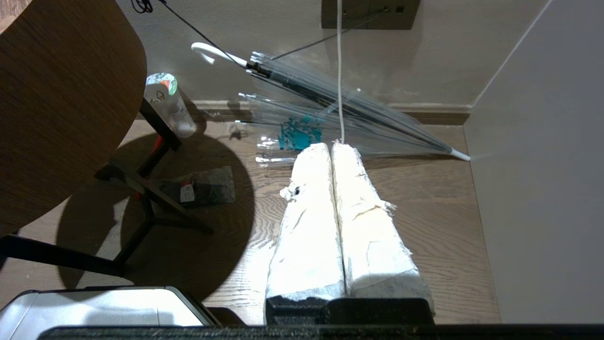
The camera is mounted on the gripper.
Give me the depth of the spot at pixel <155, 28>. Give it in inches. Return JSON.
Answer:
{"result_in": 24.4}
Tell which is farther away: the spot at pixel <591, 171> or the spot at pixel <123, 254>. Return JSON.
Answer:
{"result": "spot at pixel <123, 254>"}
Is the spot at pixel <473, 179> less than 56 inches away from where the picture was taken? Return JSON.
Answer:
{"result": true}
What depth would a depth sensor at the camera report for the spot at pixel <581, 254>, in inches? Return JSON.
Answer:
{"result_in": 17.9}
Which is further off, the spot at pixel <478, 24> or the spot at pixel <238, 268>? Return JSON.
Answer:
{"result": "spot at pixel <238, 268>"}
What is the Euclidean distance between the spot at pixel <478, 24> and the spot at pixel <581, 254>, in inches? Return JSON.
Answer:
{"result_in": 17.1}
